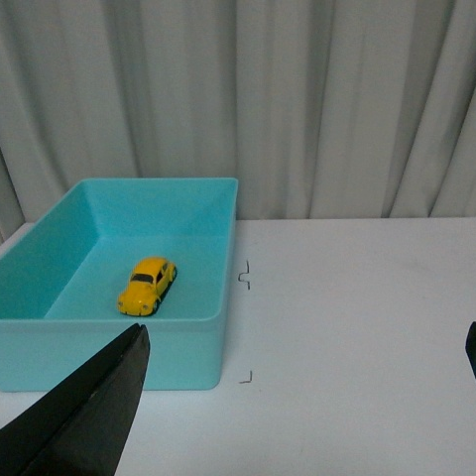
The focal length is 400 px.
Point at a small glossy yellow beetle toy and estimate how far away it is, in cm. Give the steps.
Pixel: (146, 284)
Edge pixels: (130, 278), (162, 296)
Span in pixels = sqrt((162 - 130)^2 + (296 - 278)^2) = 37 px
Physical span ≈ 4.3 cm
Distance from the camera = focal length * physical span / span in pixels = 400 * 4.3 / 37 = 46.5 cm
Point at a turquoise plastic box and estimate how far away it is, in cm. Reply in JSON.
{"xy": [188, 347], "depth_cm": 34.0}
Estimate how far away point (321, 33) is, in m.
0.512
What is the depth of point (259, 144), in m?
0.582
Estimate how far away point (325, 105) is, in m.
0.558
